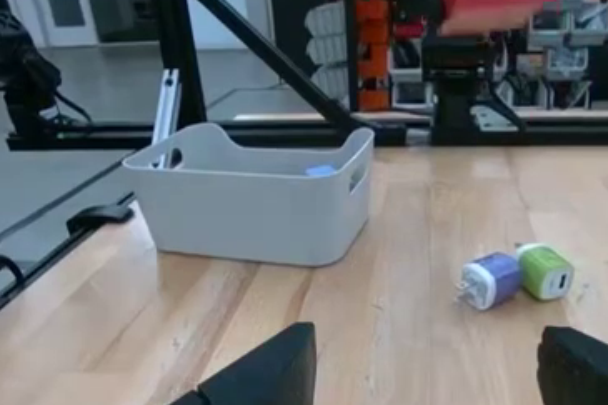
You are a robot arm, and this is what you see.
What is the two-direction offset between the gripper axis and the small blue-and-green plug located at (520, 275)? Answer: Right 95 millimetres and down 96 millimetres.
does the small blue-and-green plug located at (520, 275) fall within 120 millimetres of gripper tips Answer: No.
